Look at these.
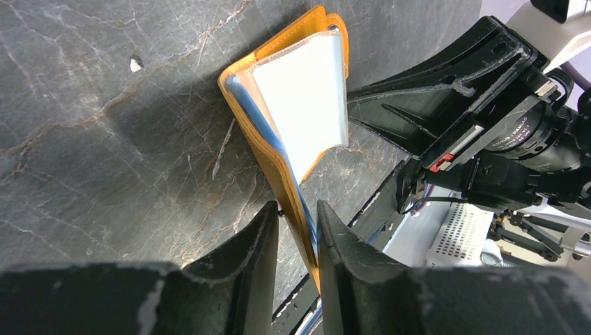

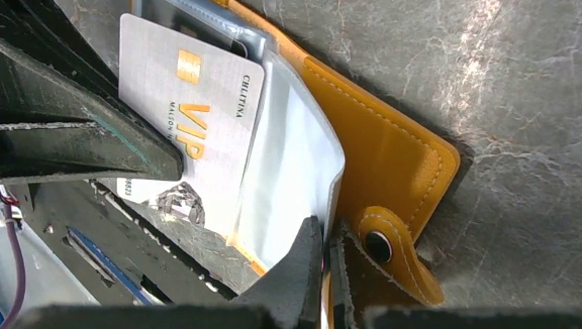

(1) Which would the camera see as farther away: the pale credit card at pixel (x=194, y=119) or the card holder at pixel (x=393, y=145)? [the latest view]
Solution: the pale credit card
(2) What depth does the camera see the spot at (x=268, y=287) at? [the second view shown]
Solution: 8.7 cm
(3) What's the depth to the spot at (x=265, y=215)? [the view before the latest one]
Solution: 11.6 cm
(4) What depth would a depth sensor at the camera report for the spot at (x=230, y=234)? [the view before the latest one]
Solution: 18.5 cm
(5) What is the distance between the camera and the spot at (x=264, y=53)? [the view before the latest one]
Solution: 16.0 cm
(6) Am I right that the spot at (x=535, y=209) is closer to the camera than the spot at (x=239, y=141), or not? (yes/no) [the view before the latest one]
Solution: no
